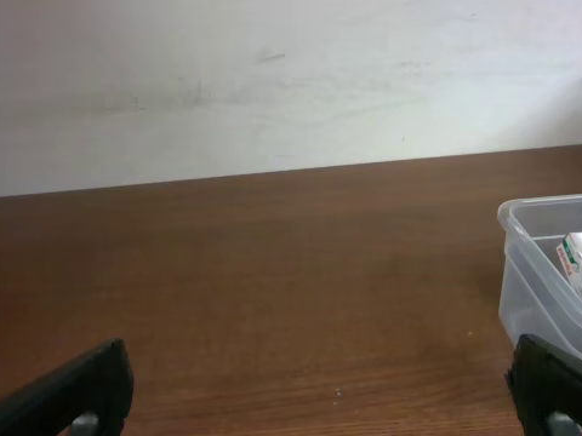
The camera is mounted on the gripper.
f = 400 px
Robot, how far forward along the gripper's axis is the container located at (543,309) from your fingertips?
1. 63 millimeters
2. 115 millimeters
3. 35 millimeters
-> 2
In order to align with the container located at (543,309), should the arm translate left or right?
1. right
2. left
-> 1
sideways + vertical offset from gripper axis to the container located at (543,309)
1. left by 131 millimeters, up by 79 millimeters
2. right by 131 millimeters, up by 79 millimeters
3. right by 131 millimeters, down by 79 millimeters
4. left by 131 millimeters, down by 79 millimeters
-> 3
